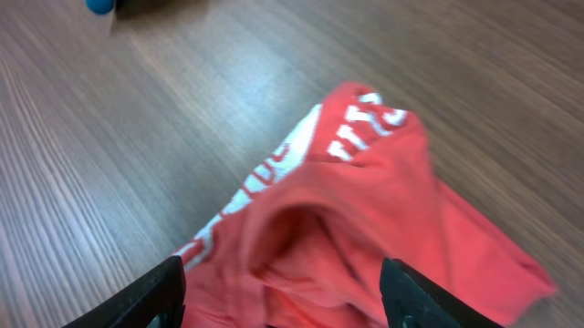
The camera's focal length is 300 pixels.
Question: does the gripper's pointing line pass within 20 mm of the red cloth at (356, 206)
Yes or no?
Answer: No.

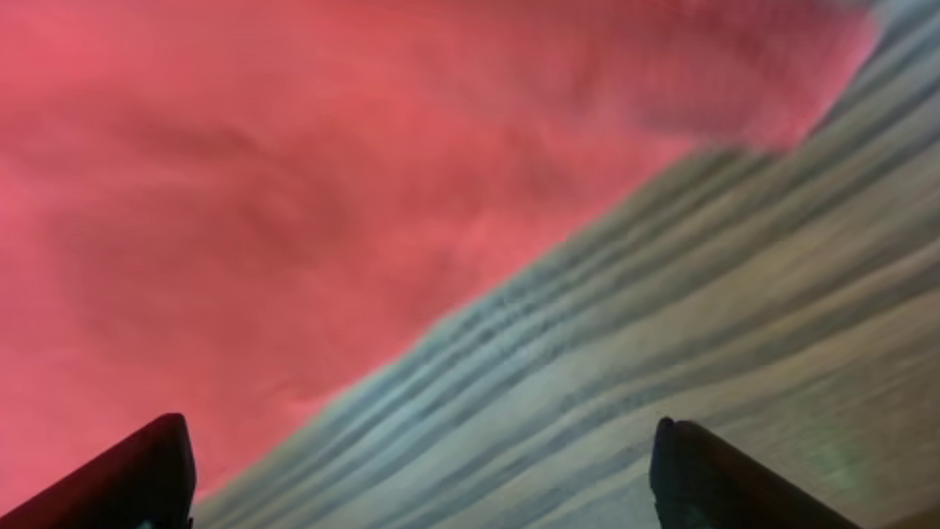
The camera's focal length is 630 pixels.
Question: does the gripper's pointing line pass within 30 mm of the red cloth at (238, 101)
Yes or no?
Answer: No.

